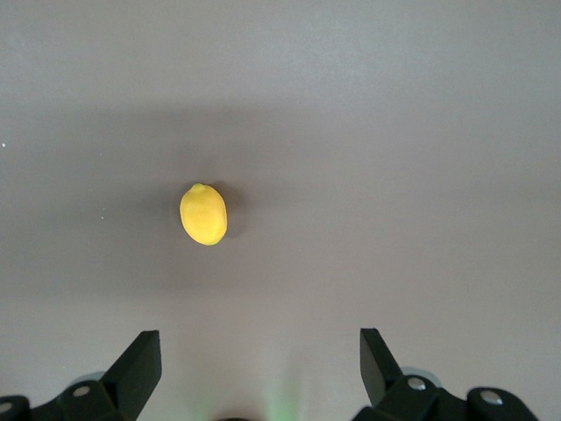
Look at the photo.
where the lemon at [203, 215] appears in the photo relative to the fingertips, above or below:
above
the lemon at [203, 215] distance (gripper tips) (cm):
32
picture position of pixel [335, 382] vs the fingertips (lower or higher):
lower
